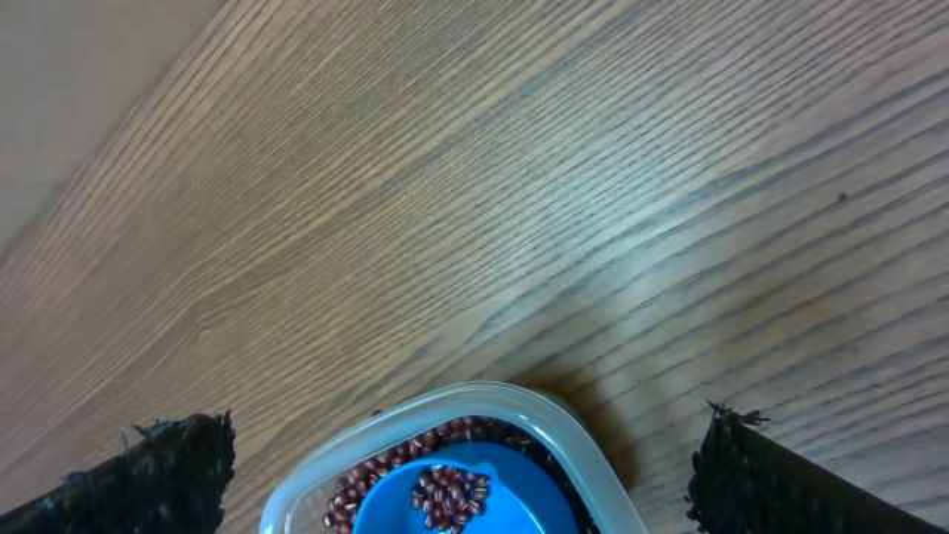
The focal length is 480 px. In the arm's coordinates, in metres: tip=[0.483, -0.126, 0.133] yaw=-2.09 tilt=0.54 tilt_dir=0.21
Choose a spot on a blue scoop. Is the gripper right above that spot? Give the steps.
Blue scoop: at (528, 509)
Where the gripper would land: (583, 331)
Gap right in the picture ≈ -0.008 m
Gap up in the picture ≈ -0.053 m
Picture right, in the arm's axes = (cos(yaw), sin(yaw)) = (cos(-2.09), sin(-2.09)) = (-0.496, -0.868)
Picture up, in the arm's axes = (-sin(yaw), cos(yaw)) = (0.868, -0.496)
Move = gap right × picture right + gap up × picture up = -0.008 × (-0.496, -0.868) + (-0.053) × (0.868, -0.496) = (-0.042, 0.033) m
Target = tip + move = (0.483, -0.126) + (-0.042, 0.033) = (0.441, -0.093) m
Length of the move = √((-0.042)² + 0.033²) = 0.053 m
Lined up (within 0.02 m)? 0.053 ≥ 0.02, so no
